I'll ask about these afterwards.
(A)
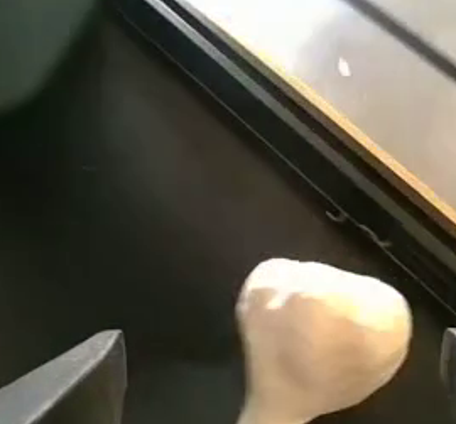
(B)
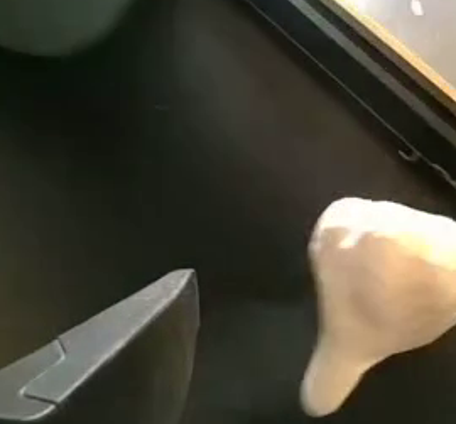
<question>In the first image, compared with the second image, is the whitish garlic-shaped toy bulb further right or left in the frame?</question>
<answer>left</answer>
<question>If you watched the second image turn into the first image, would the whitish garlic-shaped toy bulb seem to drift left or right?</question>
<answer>left</answer>
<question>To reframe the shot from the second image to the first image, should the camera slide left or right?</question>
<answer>right</answer>
